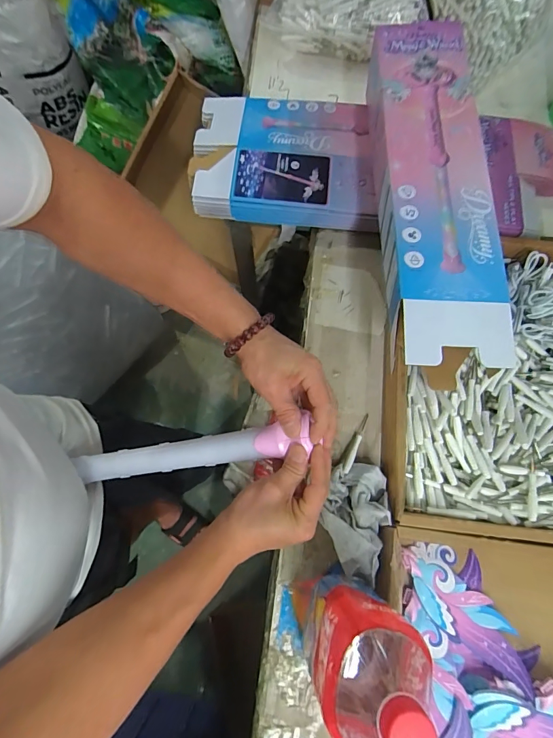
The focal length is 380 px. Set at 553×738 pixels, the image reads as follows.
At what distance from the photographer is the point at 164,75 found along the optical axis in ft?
3.059

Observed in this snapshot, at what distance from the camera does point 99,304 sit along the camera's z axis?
941mm

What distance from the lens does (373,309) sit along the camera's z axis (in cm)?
54.6

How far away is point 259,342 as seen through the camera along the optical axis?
0.365 meters

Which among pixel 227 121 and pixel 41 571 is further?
pixel 227 121

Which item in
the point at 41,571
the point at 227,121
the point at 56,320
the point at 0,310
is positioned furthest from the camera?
the point at 56,320

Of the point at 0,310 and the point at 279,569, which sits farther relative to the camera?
the point at 0,310

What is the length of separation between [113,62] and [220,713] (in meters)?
1.573

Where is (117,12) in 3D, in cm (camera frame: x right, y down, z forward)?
(-37.8, -84.5, 90.7)

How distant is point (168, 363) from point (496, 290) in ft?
3.468

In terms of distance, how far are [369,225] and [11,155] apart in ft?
1.472

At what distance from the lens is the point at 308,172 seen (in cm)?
55.7

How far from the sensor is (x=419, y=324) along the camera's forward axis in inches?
14.88

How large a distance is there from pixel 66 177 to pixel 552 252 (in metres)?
0.580

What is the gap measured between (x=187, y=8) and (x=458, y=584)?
1265 mm

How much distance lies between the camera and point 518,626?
0.431 m

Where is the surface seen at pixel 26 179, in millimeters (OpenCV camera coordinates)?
(-164, -124, 251)

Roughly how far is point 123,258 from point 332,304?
12.15 inches

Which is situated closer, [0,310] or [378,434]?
[378,434]

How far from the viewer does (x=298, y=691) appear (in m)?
0.409

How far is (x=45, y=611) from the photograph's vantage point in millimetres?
300

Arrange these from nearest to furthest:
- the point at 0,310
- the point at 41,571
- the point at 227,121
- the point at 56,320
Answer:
the point at 41,571, the point at 227,121, the point at 0,310, the point at 56,320

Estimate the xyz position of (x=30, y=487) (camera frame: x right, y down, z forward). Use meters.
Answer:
(-0.186, 0.090, 0.290)
